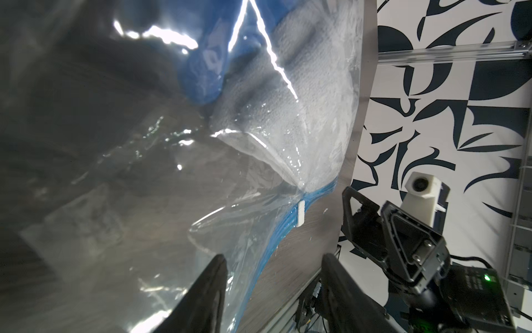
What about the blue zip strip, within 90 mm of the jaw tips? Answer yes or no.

no

